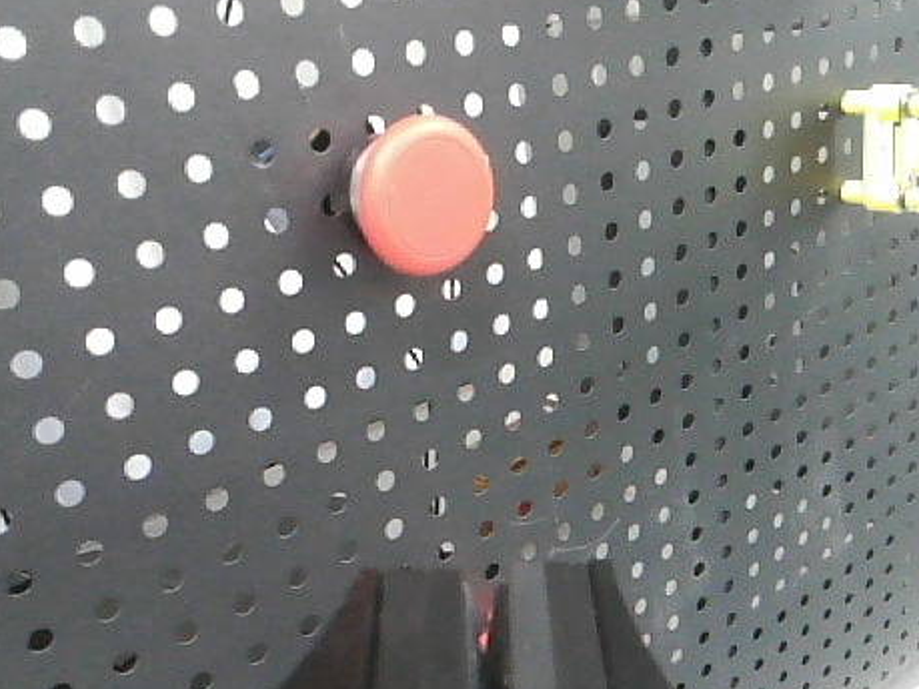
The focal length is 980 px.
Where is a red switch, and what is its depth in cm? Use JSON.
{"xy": [421, 189], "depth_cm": 23.3}
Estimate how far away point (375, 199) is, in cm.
22.7
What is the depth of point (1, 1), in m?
0.19
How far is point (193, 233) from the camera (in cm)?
22.6
